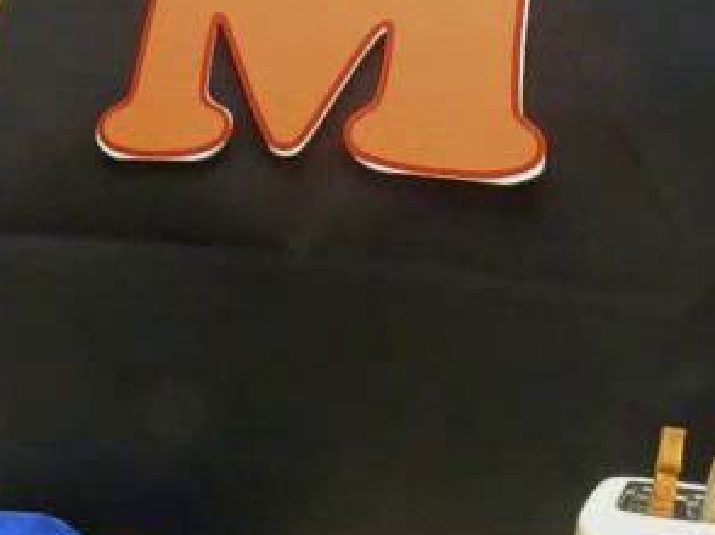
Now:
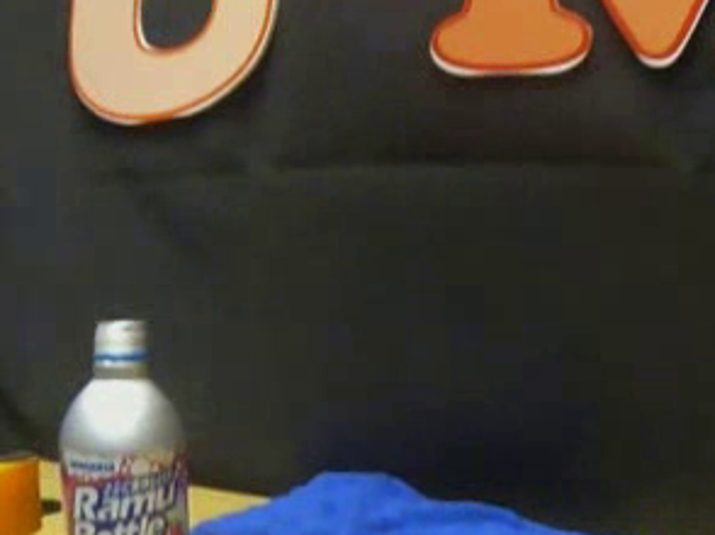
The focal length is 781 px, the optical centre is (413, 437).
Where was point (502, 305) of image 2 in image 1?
[138, 366]
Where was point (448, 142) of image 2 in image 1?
[105, 217]
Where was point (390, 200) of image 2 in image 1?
[51, 268]
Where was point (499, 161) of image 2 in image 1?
[143, 237]
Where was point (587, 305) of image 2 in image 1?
[209, 369]
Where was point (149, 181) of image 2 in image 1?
out of view
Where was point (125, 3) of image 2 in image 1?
out of view
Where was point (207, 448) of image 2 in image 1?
out of view
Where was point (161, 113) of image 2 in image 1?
out of view
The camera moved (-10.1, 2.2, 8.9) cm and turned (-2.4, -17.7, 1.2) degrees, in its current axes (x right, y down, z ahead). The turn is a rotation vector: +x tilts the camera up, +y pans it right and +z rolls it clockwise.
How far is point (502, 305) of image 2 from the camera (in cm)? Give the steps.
Match in image 1: (138, 366)
Lens distortion: too large to triangulate
Estimated depth ≈ 59.6 cm
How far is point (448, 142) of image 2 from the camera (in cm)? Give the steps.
Match in image 1: (105, 217)
Lens distortion: too large to triangulate
Estimated depth ≈ 56.5 cm
